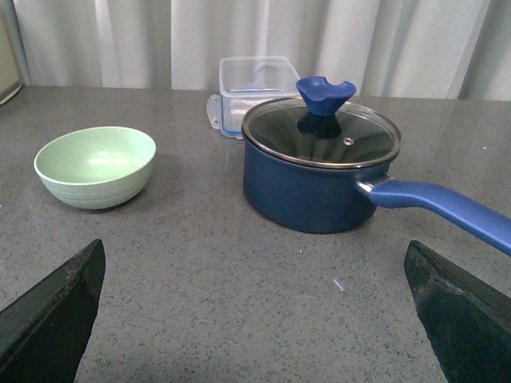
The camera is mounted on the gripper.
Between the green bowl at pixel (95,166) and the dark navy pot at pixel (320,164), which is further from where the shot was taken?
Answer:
The green bowl.
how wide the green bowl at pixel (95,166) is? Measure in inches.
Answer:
4.9 inches.
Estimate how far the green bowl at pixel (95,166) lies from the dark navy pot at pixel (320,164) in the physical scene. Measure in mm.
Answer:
288 millimeters.
